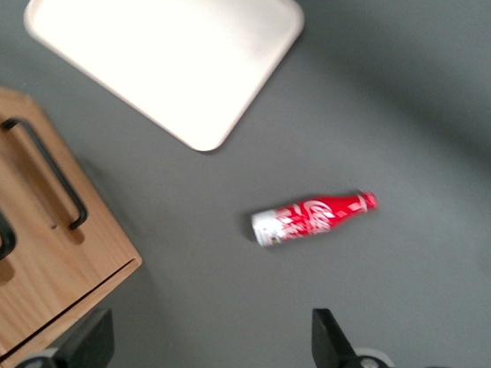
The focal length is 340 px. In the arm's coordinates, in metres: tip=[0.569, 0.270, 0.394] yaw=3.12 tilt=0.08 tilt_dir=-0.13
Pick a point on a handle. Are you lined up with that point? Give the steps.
Handle: at (10, 123)
Going straight down, the gripper lands at: (244, 201)
Error right in the picture ≈ -0.307 m
Error up in the picture ≈ 0.124 m
Picture right, in the arm's axes = (cos(yaw), sin(yaw)) = (cos(3.12), sin(3.12)) = (-1.000, 0.022)
Picture up, in the arm's axes = (-sin(yaw), cos(yaw)) = (-0.022, -1.000)
Move = error right · picture right + error up · picture up = -0.307 · (-1.000, 0.022) + 0.124 · (-0.022, -1.000) = (0.304, -0.131) m
Goal = tip + move = (0.569, 0.270) + (0.304, -0.131) = (0.873, 0.139) m
Distance to move = √(0.304² + (-0.131)²) = 0.331 m
Lined up (within 0.02 m)? 0.331 ≥ 0.02, so no
